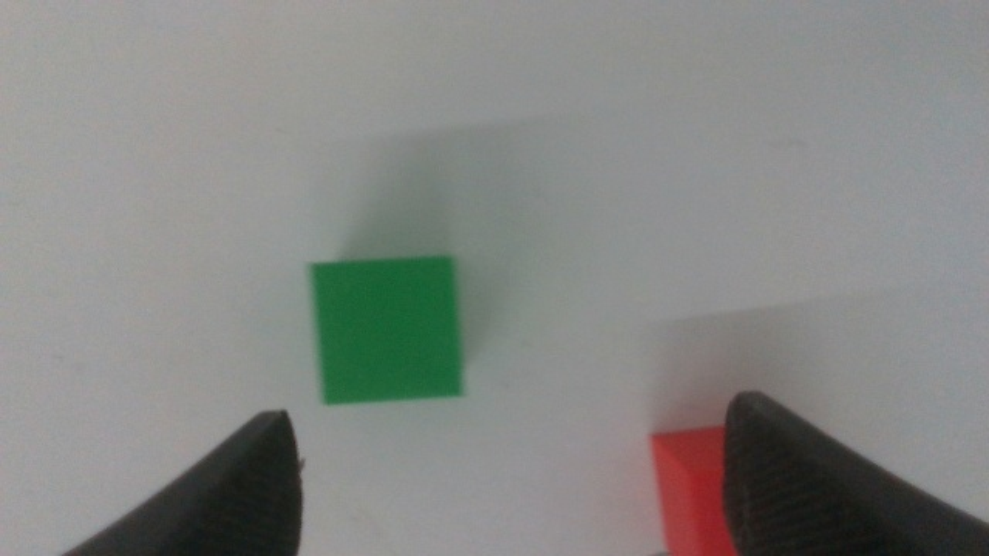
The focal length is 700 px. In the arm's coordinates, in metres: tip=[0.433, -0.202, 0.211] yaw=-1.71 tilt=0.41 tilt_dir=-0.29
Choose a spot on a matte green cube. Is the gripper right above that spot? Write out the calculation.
Matte green cube: at (387, 300)
Spot straight below the gripper: (486, 361)
Error right in the image ≈ -0.035 m
Error up in the image ≈ 0.026 m
Image right, in the arm's axes = (cos(yaw), sin(yaw)) = (cos(-1.71), sin(-1.71)) = (-0.139, -0.990)
Image up, in the arm's axes = (-sin(yaw), cos(yaw)) = (0.990, -0.139)
Move = error right × image right + error up × image up = -0.035 × (-0.139, -0.990) + 0.026 × (0.990, -0.139) = (0.031, 0.031) m
New position = tip + move = (0.433, -0.202) + (0.031, 0.031) = (0.464, -0.171) m
Length of the move = √(0.031² + 0.031²) = 0.044 m
Lined up (within 0.02 m)? 0.044 ≥ 0.02, so no
